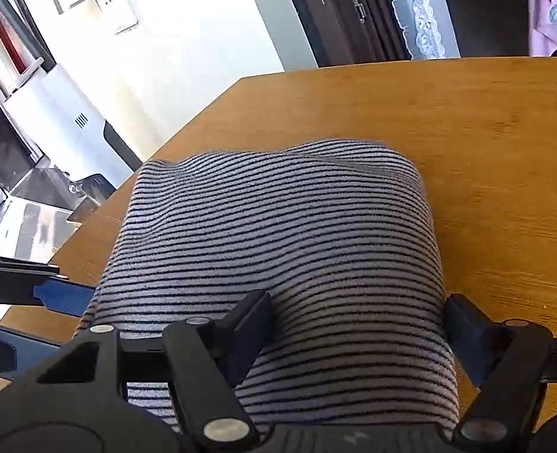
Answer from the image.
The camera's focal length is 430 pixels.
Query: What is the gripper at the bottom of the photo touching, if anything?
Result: It appears to be touching a bundle of dark and light striped fabric.
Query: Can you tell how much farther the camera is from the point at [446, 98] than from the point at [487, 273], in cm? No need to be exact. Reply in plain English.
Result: My estimate is 13cm.
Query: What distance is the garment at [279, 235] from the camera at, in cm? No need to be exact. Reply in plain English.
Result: Depth: 17cm.
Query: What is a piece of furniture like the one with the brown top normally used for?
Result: Putting things on or working at
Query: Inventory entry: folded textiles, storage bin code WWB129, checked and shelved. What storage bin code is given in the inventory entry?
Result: WWB129
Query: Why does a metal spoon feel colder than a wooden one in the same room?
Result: Metal conducts heat away from your hand faster than wood does.
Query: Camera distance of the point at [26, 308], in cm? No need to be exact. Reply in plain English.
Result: Approximately 37cm.
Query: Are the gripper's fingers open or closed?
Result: The gripper is open, with its black fingers spread apart.
